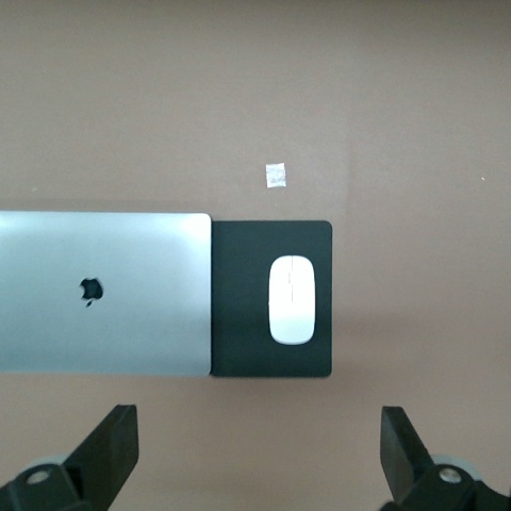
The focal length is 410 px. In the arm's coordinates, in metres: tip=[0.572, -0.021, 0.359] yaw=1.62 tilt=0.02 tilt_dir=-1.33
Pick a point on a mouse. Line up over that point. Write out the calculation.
Mouse: at (291, 274)
Spot straight below the gripper: (285, 281)
Error right in the picture ≈ 0.006 m
Error up in the picture ≈ 0.010 m
Picture right, in the arm's axes = (cos(yaw), sin(yaw)) = (cos(1.62), sin(1.62)) = (-0.049, 0.999)
Picture up, in the arm's axes = (-sin(yaw), cos(yaw)) = (-0.999, -0.049)
Move = error right * picture right + error up * picture up = 0.006 * (-0.049, 0.999) + 0.010 * (-0.999, -0.049) = (-0.010, 0.006) m
Goal = tip + move = (0.572, -0.021) + (-0.010, 0.006) = (0.562, -0.015) m
Length of the move = sqrt((-0.010)^2 + 0.006^2) = 0.012 m
Lined up already (within 0.02 m)? 0.012 < 0.02, so yes
